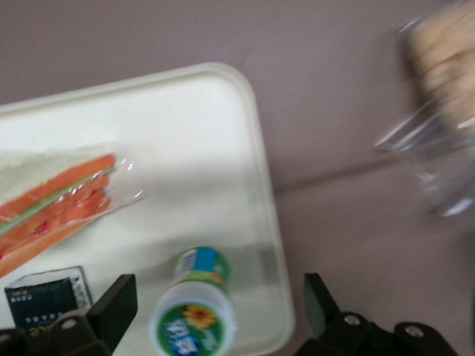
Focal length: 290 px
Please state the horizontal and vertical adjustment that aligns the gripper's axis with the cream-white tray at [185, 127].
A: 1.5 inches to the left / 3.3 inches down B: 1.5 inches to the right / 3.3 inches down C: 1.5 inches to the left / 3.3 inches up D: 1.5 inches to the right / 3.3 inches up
C: 1.5 inches to the left / 3.3 inches up
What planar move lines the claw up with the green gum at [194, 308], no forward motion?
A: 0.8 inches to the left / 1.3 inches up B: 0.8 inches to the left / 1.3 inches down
B: 0.8 inches to the left / 1.3 inches down
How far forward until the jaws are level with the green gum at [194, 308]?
0.8 inches.
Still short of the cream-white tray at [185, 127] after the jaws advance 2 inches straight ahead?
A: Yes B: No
A: Yes
